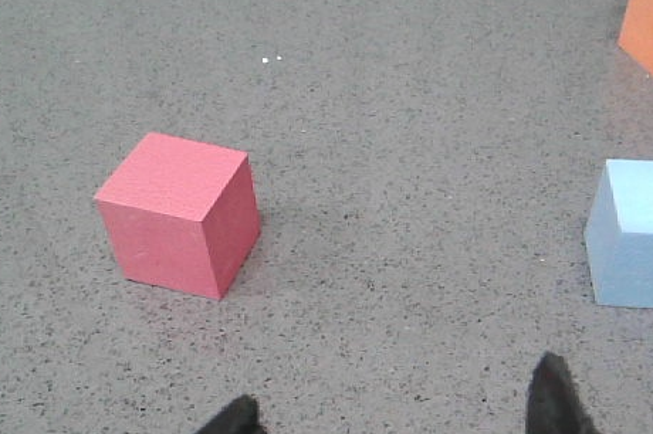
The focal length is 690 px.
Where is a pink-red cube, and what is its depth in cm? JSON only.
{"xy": [178, 209], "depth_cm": 35.5}
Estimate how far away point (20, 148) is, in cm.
48.6
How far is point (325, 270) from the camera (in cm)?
41.3
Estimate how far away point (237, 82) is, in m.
0.550
